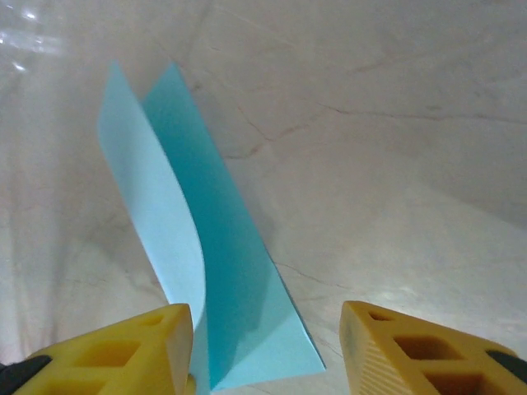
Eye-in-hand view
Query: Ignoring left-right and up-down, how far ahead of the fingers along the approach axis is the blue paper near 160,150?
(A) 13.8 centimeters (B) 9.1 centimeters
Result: (A)
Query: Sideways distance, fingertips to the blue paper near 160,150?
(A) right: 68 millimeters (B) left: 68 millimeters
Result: (B)
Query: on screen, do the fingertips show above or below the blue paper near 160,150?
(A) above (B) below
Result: (B)
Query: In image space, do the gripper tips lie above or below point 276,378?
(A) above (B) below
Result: (A)
